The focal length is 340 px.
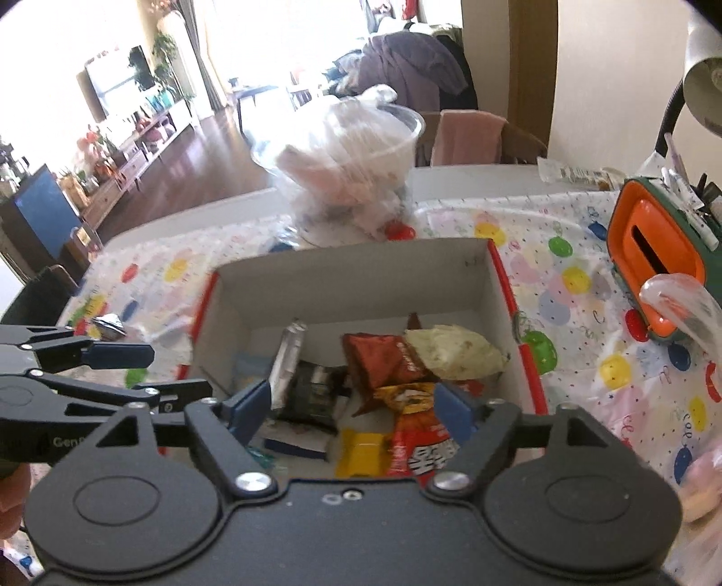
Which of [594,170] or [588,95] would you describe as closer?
[594,170]

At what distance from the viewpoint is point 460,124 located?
66.4 cm

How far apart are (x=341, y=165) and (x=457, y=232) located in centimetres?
19.6

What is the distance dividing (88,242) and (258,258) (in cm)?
247.1

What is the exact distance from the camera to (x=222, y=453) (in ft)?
0.208

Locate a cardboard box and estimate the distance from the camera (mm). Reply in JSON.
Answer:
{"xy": [352, 271], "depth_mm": 335}

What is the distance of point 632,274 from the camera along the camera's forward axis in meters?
0.325

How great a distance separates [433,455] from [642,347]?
0.296 meters

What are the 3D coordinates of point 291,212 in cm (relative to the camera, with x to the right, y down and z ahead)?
(-10.9, -16.3, 55.6)

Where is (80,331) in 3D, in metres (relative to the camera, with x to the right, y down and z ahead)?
(-0.510, 0.045, 0.471)

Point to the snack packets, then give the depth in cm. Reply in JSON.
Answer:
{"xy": [397, 365], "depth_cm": 29.3}

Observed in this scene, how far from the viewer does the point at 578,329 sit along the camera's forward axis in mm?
331

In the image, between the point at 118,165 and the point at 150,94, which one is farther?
the point at 150,94

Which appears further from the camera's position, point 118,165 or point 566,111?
point 118,165

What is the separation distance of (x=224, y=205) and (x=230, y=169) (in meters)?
2.361

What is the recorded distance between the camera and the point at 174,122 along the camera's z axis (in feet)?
10.573

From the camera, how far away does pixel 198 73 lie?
11.259 ft

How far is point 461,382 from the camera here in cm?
27.7

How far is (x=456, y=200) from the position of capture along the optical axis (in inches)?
20.18
